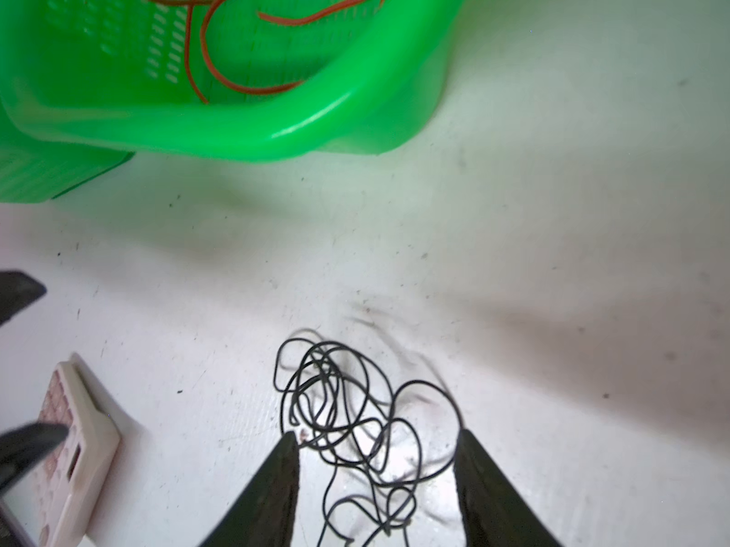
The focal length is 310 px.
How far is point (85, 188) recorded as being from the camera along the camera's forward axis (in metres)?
0.322

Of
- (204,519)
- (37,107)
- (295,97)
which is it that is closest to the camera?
(295,97)

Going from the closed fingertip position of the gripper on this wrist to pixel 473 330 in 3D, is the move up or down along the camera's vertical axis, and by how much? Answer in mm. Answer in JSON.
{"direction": "up", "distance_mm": 24}

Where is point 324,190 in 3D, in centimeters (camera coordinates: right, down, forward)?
(-2.6, -4.9, 19.5)

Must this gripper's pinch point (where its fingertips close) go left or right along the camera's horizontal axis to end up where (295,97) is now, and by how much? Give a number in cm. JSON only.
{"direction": "left", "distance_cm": 2.3}

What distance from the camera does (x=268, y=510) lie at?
65 millimetres

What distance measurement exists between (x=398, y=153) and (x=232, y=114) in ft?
0.324

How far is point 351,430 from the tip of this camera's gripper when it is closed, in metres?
0.090

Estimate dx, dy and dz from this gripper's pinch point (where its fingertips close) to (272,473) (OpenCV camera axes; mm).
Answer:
(-26, -6, -21)

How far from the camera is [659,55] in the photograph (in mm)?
125

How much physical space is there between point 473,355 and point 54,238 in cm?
44.5

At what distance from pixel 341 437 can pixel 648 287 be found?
0.543ft

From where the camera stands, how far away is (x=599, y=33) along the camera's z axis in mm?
135

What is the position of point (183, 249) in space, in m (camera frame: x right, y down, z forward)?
(-0.146, -0.018, 0.251)

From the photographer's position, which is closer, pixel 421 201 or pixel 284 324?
pixel 421 201

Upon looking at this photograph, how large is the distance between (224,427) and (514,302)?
0.681 feet

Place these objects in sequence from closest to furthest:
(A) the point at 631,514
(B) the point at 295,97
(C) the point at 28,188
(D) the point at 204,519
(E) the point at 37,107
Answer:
(B) the point at 295,97, (A) the point at 631,514, (E) the point at 37,107, (D) the point at 204,519, (C) the point at 28,188

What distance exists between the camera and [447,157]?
16.2cm

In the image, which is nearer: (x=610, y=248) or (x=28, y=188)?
(x=610, y=248)

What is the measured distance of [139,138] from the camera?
11.7 cm

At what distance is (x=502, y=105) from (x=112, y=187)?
344mm

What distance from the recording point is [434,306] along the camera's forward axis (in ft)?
0.528

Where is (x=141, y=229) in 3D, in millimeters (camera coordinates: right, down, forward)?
(-198, -37, 277)

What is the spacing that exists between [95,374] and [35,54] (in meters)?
0.244

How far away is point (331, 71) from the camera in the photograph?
3.20 inches

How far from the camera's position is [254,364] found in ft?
0.697
